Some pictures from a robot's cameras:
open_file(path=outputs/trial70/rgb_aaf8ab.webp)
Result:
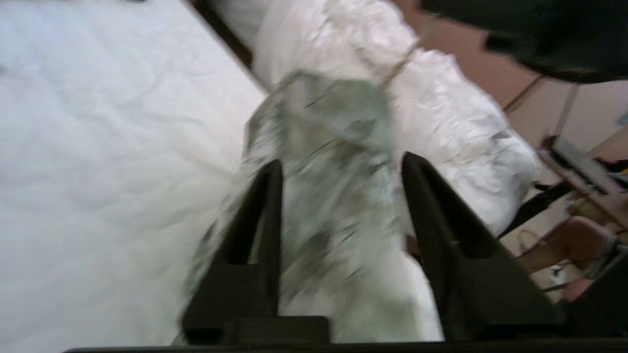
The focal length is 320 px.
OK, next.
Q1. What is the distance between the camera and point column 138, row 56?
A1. ~68.3 cm

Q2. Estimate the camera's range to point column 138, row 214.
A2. ~44.7 cm

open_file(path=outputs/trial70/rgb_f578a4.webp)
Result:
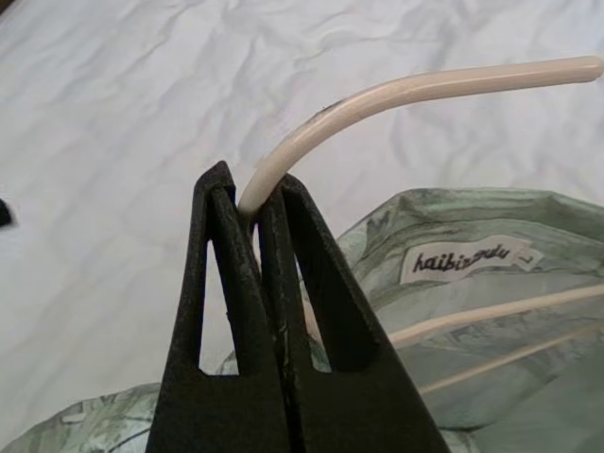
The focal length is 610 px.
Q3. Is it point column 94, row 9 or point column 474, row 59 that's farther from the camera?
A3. point column 94, row 9

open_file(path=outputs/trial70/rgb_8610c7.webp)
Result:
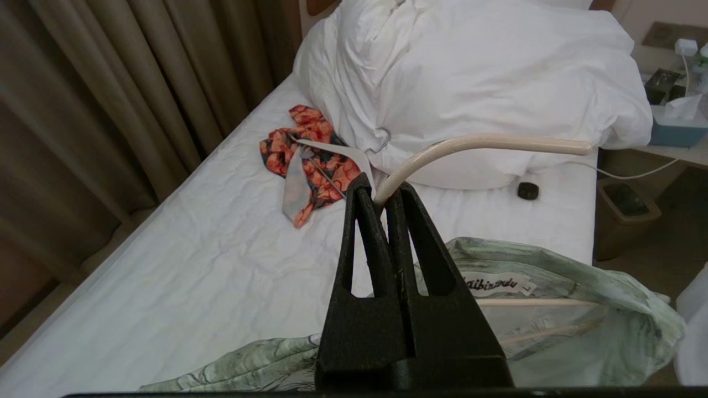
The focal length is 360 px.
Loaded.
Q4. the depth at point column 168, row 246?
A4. ~98.4 cm

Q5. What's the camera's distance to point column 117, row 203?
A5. ~174.3 cm

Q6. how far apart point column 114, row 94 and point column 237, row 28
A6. ~72.4 cm

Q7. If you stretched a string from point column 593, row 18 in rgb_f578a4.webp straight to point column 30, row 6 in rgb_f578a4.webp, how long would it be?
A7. ~68.3 cm

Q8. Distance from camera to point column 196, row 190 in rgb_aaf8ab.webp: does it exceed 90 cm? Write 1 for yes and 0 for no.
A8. 0

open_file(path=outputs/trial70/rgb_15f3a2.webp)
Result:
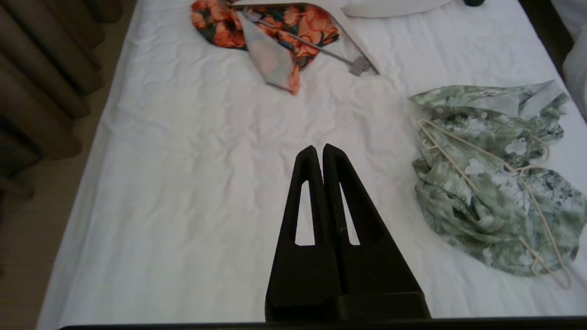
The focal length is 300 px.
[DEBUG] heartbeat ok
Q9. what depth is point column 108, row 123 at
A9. ~66.1 cm

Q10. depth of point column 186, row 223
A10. ~56.1 cm

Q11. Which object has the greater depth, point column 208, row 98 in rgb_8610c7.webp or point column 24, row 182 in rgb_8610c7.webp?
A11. point column 208, row 98 in rgb_8610c7.webp

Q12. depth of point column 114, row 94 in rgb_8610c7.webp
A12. ~143.8 cm

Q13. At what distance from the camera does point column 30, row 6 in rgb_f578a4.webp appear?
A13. ~79.2 cm

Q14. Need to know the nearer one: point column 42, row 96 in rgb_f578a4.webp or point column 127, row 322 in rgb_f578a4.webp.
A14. point column 127, row 322 in rgb_f578a4.webp

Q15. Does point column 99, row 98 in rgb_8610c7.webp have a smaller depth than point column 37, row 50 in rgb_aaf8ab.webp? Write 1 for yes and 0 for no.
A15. 0

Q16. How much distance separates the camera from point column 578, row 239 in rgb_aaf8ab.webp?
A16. ~135.6 cm

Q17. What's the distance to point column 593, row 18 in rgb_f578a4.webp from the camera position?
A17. ~62.3 cm

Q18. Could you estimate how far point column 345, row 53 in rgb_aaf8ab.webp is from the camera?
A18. ~120.1 cm

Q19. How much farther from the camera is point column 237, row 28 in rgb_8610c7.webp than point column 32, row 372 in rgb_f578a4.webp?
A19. 130.0 cm

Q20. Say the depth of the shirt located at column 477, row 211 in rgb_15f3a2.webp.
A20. ~53.5 cm

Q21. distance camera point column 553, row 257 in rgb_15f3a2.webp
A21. ~53.8 cm

